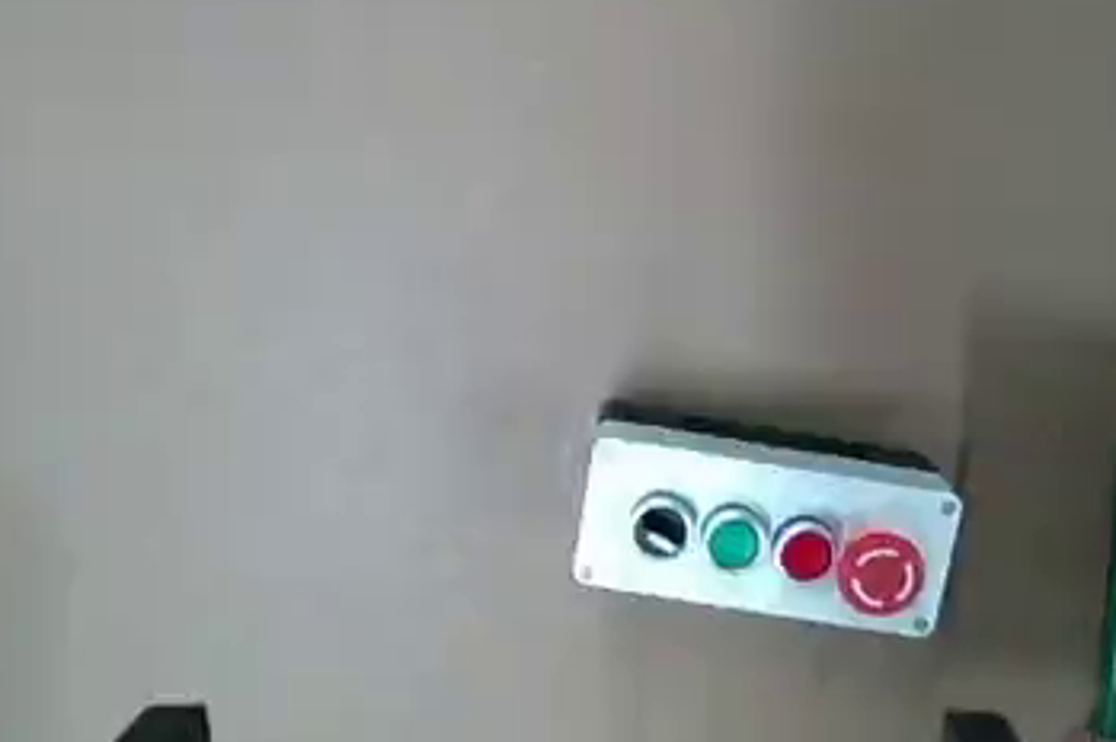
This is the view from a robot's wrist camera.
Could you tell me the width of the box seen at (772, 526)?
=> 8.3 centimeters
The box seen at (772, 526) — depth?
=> 56.2 centimeters
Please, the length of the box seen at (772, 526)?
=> 17.1 centimeters
